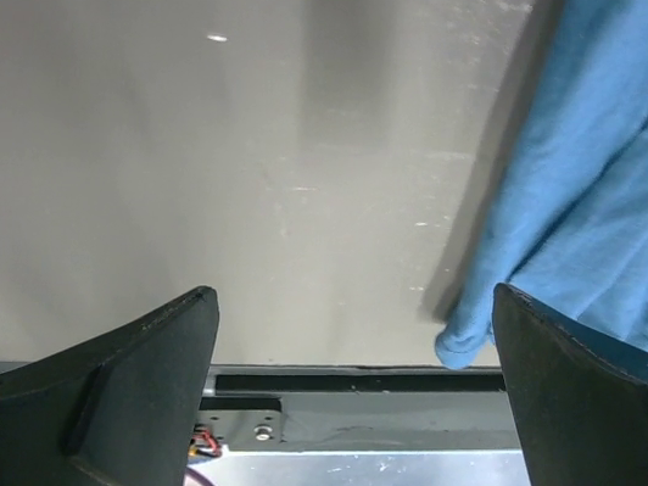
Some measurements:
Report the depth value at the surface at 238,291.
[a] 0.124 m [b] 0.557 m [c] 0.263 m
c

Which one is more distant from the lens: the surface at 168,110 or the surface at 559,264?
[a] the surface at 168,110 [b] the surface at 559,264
b

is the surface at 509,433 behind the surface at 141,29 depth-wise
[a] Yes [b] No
a

